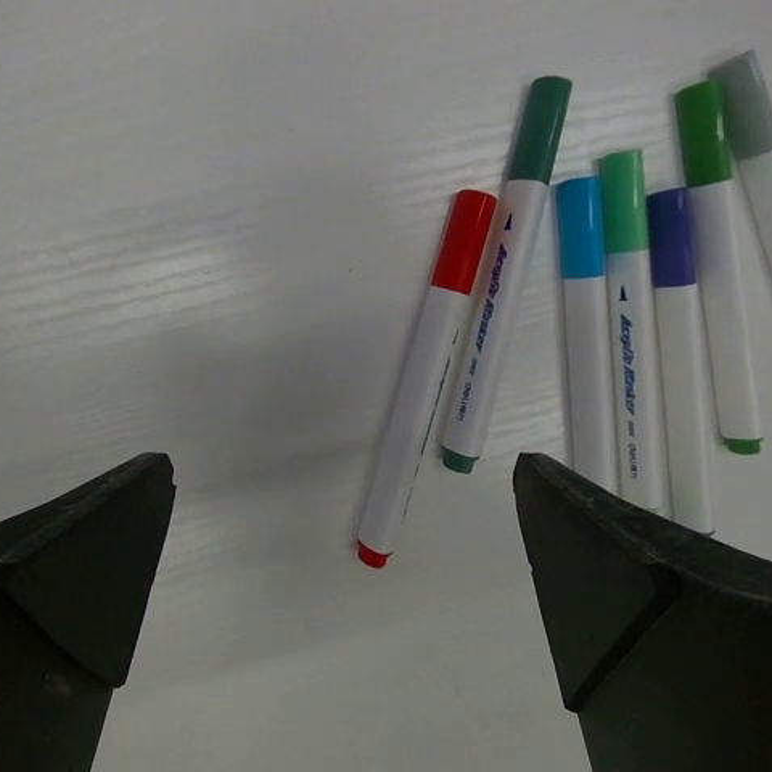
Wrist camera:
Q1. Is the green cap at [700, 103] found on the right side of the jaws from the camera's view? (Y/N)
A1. Y

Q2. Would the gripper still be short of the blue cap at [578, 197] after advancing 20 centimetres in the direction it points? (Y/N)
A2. N

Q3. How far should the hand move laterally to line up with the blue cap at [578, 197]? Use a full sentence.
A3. The left/right gap between the gripper fingers and the blue cap at [578, 197] measures 7.1 centimetres to the right.

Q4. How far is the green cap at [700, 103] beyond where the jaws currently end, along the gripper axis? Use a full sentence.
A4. Along the tool axis, the green cap at [700, 103] sits beyond the tool tip by 10.8 centimetres.

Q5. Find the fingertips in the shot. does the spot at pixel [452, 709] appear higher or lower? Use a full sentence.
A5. In the shot, the spot at pixel [452, 709] appears lower than the fingertips.

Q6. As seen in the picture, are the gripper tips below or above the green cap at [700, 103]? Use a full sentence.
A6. In the picture, the gripper tips are below the green cap at [700, 103].

